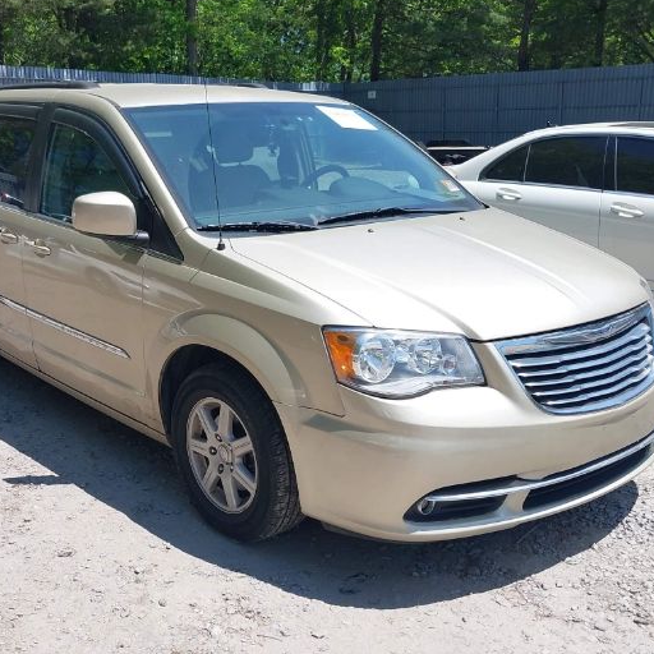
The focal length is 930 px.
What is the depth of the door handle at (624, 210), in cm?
723.0
